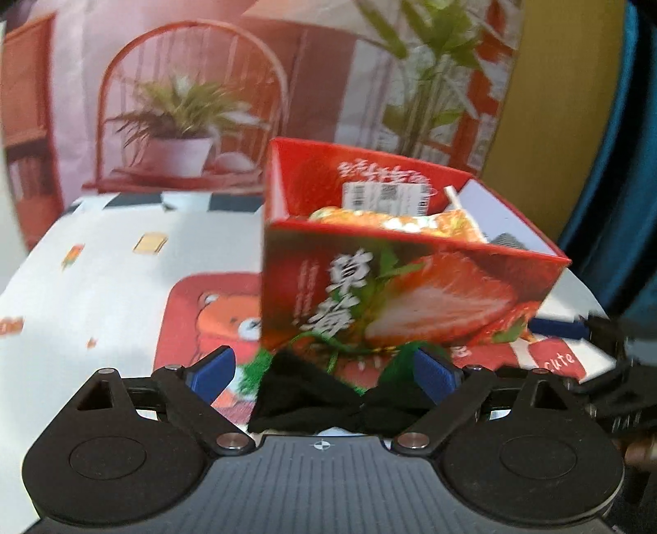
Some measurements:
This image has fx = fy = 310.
<question>camera to the spot at [233, 419] distance pls
A rough figure will do.</question>
<answer>206 mm.</answer>
<question>Which one is closer to the lens, the spot at [164, 244] or the spot at [86, 354], in this image?</question>
<answer>The spot at [86, 354].</answer>
<question>State how much farther from the camera the spot at [110, 288] is than the spot at [145, 477]. A rough figure will do.</question>
<answer>236 mm.</answer>
<question>how much further back is the spot at [86, 281] compared to the spot at [108, 336]
A rough figure will do.</question>
<answer>43 mm.</answer>
